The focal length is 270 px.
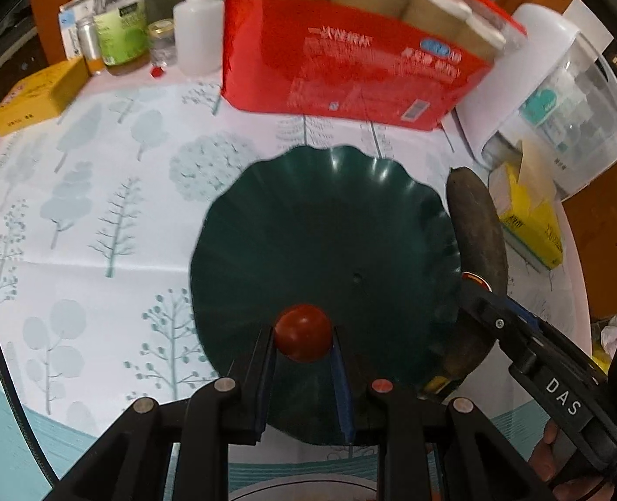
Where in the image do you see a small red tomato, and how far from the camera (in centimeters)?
(302, 326), 10.1 centimeters

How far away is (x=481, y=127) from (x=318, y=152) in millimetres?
253

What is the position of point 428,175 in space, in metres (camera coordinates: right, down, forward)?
(0.140, -0.089, 0.285)

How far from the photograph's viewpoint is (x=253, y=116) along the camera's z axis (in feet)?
0.854

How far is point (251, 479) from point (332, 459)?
62 mm

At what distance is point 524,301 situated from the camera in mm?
255

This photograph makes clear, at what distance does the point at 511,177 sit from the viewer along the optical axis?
0.262 metres

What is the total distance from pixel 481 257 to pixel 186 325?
19.8cm

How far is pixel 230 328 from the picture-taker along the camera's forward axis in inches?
6.42

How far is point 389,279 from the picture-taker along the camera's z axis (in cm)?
21.3

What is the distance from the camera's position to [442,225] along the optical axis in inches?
9.05

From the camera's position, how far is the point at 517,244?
27.3 cm

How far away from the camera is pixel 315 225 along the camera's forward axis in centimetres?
21.6

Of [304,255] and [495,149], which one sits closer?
[304,255]

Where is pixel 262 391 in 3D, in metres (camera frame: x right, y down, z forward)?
(-0.013, 0.041, 0.070)

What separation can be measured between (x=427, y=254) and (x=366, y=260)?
6.1 centimetres

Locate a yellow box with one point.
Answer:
[37, 97]

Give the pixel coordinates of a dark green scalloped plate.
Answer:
[326,232]

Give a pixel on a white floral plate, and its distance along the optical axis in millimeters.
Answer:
(300,493), 139 millimeters

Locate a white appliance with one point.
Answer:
(562, 102)

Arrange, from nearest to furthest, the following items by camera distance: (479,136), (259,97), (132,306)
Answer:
(132,306) < (259,97) < (479,136)

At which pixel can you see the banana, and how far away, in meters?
(475,228), 0.132 meters

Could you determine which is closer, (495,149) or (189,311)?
(189,311)
